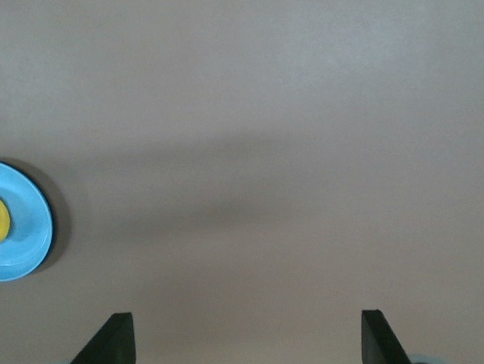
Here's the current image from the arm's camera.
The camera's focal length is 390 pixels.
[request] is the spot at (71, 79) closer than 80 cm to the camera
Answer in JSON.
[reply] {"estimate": true}
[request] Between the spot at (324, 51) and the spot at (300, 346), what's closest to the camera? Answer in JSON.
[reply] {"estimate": "spot at (324, 51)"}
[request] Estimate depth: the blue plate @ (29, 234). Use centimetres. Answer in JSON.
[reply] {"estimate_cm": 64.2}
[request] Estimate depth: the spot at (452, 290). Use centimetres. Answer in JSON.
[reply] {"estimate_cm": 59.9}
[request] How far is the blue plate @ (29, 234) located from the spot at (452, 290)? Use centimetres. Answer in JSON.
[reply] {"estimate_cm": 68.4}
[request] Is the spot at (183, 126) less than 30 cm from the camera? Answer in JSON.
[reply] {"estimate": false}
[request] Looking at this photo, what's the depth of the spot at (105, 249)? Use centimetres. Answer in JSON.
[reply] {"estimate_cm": 64.7}
